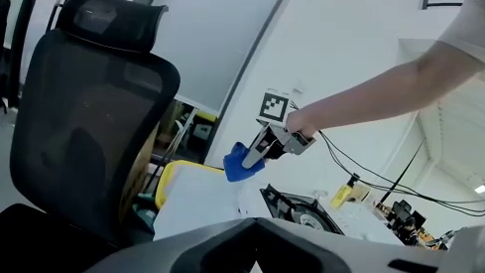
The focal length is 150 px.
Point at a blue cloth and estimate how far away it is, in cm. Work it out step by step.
Pixel: (232, 162)
Edge pixels: (227, 155), (252, 175)
Apparent size = sqrt((252 - 227)^2 + (175 - 155)^2) = 32 px
Real size ≈ 8.0 cm
Depth = focal length * real size / apparent size = 150 * 8.0 / 32 = 37.5 cm
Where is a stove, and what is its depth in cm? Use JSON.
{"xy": [299, 209], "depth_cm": 34.2}
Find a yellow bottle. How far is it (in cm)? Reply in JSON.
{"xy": [342, 194], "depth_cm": 53.5}
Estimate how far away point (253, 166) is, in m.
0.364
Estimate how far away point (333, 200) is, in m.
0.556
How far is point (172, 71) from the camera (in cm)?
31.2
